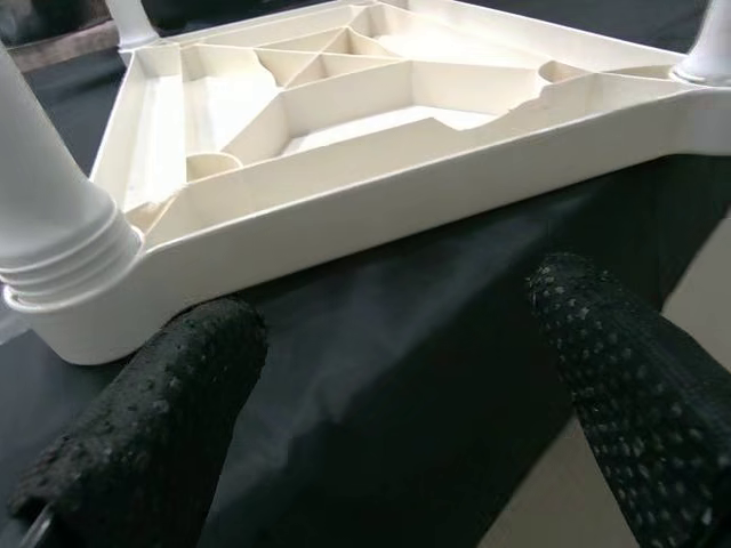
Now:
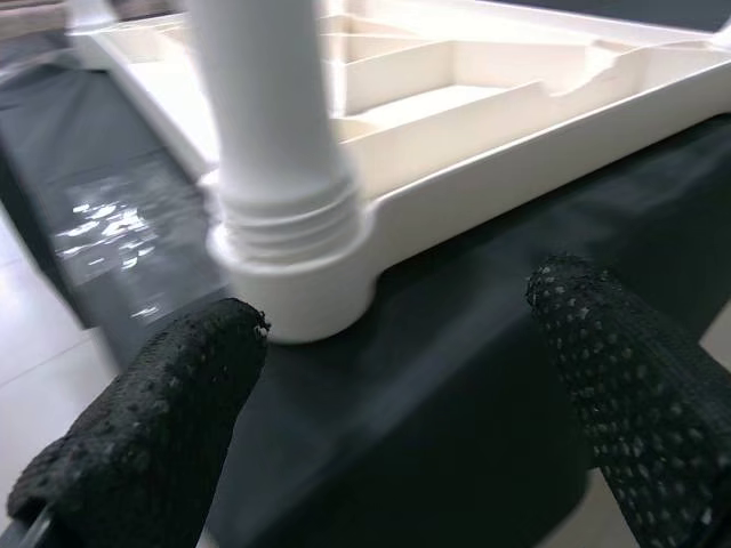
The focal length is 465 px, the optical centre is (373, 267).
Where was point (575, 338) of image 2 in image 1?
on the gripper
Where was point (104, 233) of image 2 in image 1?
out of view
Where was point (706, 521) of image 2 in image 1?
on the gripper
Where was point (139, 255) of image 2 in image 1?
out of view
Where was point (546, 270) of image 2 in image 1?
on the gripper
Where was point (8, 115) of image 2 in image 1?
out of view
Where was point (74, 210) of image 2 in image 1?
out of view
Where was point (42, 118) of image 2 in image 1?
out of view
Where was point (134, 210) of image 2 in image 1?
out of view
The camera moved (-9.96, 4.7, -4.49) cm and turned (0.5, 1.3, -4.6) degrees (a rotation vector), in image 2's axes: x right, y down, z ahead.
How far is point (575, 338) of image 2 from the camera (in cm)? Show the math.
In image 1: it moves with the camera, so can't triangulate
Depth by eye ≈ 8.2 cm
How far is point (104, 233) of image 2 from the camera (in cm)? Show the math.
In image 1: out of view, so can't triangulate
Depth by eye ≈ 22.5 cm
